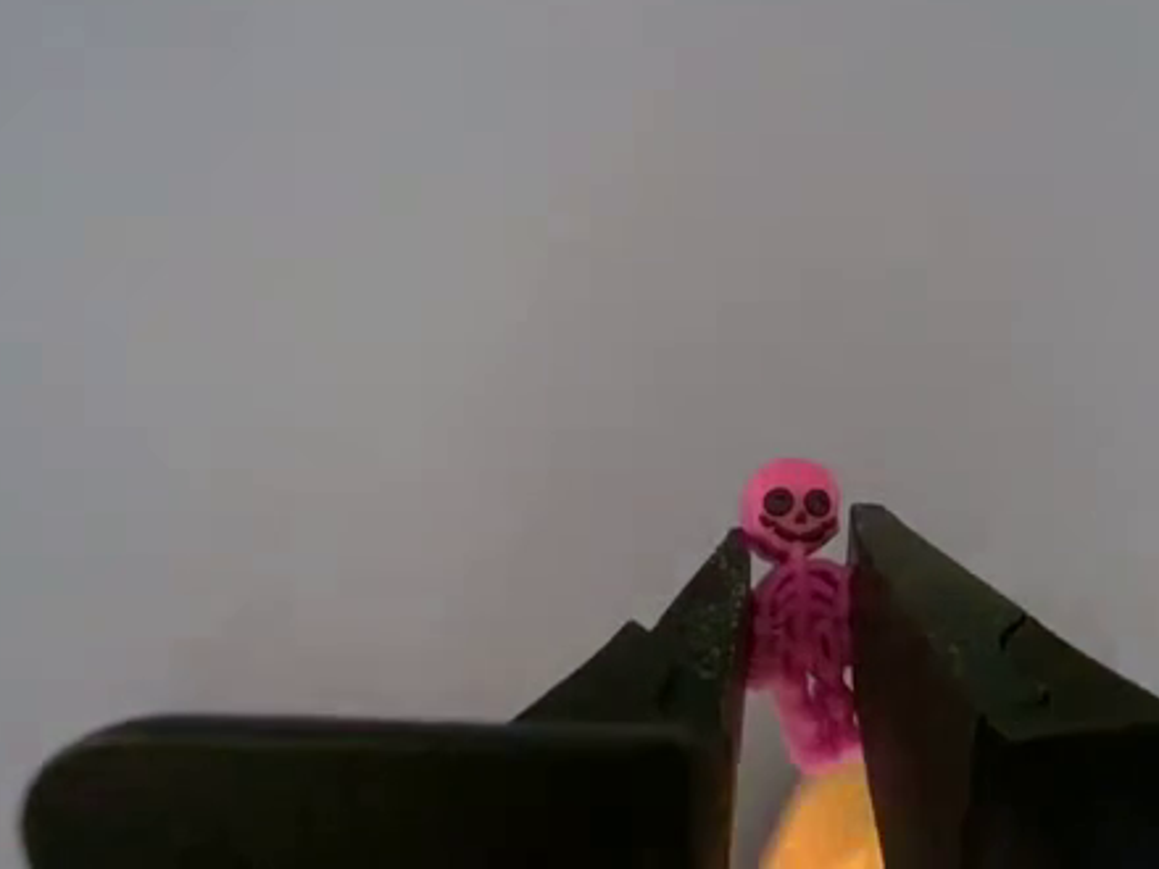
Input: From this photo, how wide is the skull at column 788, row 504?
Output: roughly 1.2 cm
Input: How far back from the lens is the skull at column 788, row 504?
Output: roughly 10.5 cm
